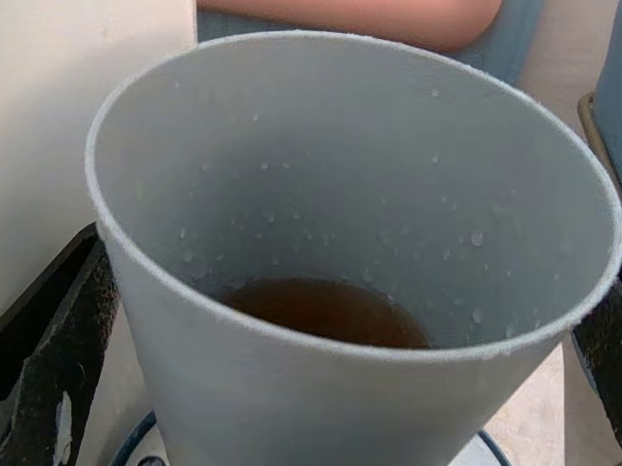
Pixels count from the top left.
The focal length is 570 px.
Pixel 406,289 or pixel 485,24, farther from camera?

pixel 485,24

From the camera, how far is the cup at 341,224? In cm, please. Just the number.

11.7

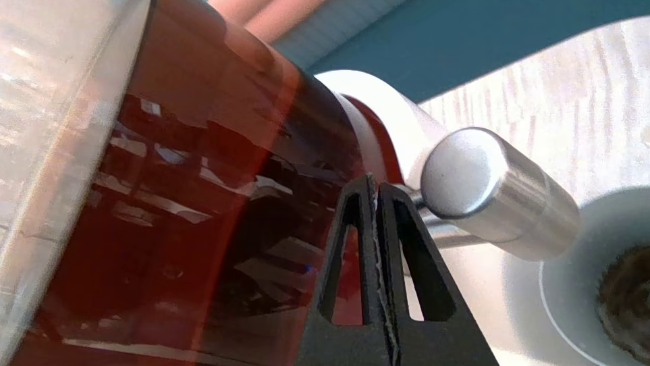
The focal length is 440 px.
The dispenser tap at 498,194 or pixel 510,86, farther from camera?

pixel 510,86

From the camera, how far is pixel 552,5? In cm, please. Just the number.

80.2

